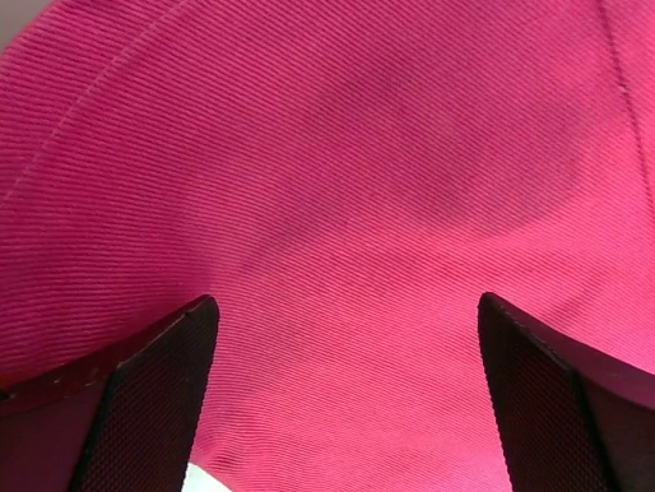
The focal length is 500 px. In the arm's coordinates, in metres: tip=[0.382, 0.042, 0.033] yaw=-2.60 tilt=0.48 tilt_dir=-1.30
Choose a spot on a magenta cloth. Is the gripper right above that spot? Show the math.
Magenta cloth: pixel (347, 135)
Where the gripper would land: (333, 272)
Offset right in the picture ~ 0.005 m
Offset up in the picture ~ 0.046 m
Picture right, in the arm's axes = (cos(yaw), sin(yaw)) = (cos(-2.60), sin(-2.60)) = (-0.857, -0.516)
Picture up, in the arm's axes = (-sin(yaw), cos(yaw)) = (0.516, -0.857)
Move = offset right * picture right + offset up * picture up = 0.005 * (-0.857, -0.516) + 0.046 * (0.516, -0.857) = (0.019, -0.042) m
New position = tip + move = (0.382, 0.042) + (0.019, -0.042) = (0.401, 0.000) m
Distance to move = sqrt(0.019**2 + (-0.042)**2) = 0.046 m
Lined up (within 0.02 m)? 0.046 >= 0.02, so no
